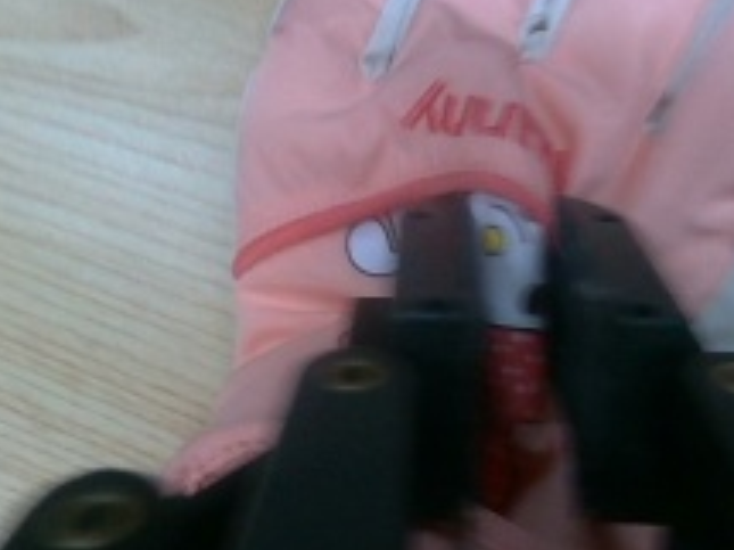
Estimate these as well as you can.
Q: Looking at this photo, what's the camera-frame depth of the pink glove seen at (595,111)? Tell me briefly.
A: It's roughly 0.115 m from the lens.
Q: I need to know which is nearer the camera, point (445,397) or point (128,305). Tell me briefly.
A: That's point (445,397).
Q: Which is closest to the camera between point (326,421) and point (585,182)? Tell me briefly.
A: point (326,421)
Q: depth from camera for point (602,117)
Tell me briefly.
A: The camera is 0.115 m from point (602,117).
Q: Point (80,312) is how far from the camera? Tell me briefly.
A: Close to 0.136 m.
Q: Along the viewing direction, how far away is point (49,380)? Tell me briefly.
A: Looks like 0.132 m.
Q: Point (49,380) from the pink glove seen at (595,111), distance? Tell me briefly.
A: 0.102 m
